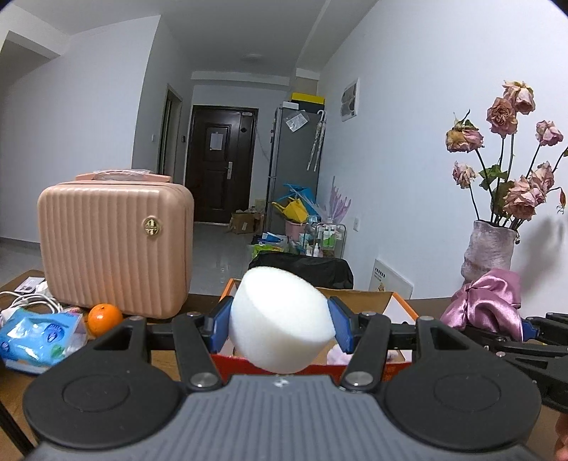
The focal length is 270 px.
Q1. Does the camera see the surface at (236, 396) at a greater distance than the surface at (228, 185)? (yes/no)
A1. no

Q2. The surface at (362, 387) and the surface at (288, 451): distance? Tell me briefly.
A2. 3 cm

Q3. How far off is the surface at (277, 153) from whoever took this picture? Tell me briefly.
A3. Close to 286 cm.

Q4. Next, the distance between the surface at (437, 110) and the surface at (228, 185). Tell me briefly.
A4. 403 cm or so.

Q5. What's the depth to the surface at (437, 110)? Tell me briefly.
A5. 97 cm from the camera.

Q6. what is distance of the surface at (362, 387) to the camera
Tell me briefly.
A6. It's 6 cm away.

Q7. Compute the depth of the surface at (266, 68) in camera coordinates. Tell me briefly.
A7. Approximately 362 cm.

